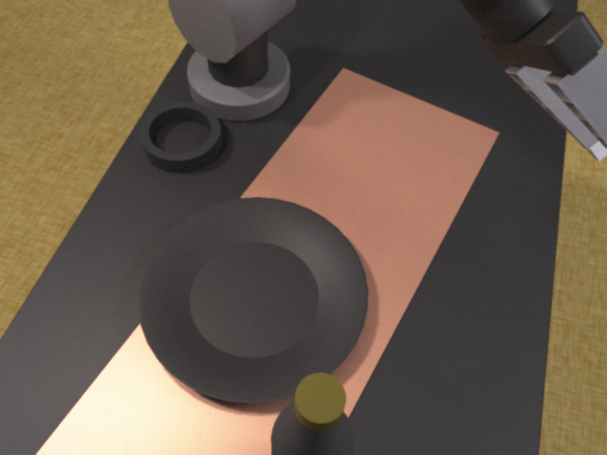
Input: Please give distance of point [571, 167] from the bottle at [314, 420]. I need it in mm. No need to be exact.
Output: about 1770 millimetres
Input: Please give distance of the plate at [252, 299] from point [486, 115]. I need it in mm. No need to be exact.
Output: about 408 millimetres
Input: Please give distance of point [211, 141] from point [74, 45]. I need it in mm. No need to be exact.
Output: about 1624 millimetres
Input: Please give distance of point [183, 336] from point [485, 243]. I need it in mm. No need to be exact.
Output: about 351 millimetres
Input: Depth estimate for the plate at [252, 299], please. I need it in mm. No need to be exact.
Output: about 641 millimetres
Input: Tell me how far into the scene the bottle at [314, 420] sits, measured from the camera. I need it in mm. No need to be exact.
Output: about 348 millimetres
Input: distance from camera to point [74, 45], in mm? No need to be exact.
Output: about 2111 millimetres
Input: Estimate how far from the lens point [486, 115] is. I need it in mm. No need to be exact.
Output: about 809 millimetres
